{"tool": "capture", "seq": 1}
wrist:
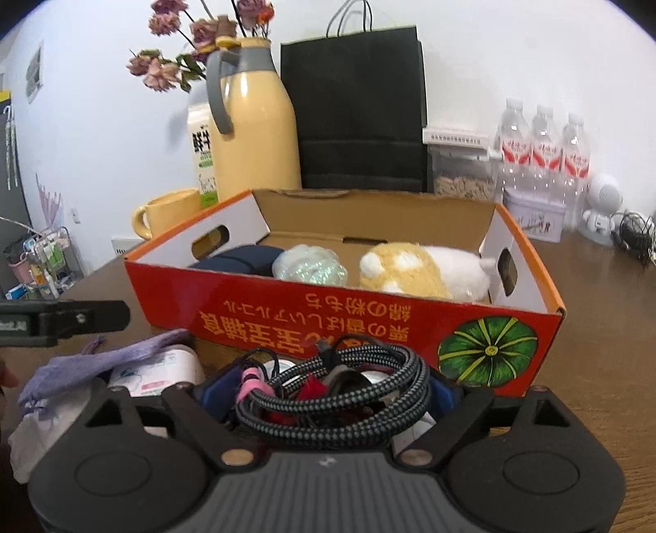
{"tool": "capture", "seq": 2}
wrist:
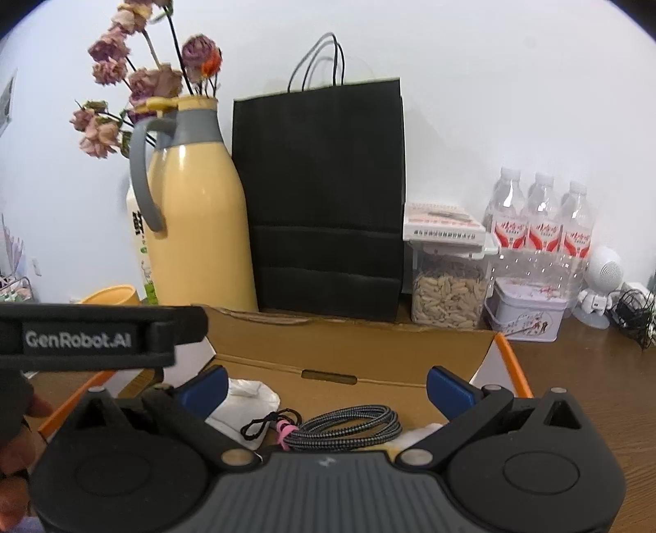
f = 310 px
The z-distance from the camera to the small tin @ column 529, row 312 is 0.342 metres.
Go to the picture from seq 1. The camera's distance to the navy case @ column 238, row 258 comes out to 0.287 metres.
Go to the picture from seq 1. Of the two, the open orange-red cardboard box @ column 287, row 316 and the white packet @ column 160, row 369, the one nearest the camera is the white packet.
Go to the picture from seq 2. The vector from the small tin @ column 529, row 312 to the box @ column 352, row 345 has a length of 0.250 metres.
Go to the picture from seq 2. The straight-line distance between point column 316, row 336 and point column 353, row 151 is 0.232 metres.
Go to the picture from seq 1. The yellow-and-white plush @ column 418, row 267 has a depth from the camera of 0.209 metres.
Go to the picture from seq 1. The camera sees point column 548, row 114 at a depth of 0.360 metres.
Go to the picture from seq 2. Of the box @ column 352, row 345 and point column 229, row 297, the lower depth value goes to the box @ column 352, row 345.
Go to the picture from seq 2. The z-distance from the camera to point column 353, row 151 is 0.354 metres.
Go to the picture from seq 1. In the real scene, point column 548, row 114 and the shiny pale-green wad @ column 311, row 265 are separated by 0.517 metres, point to point.
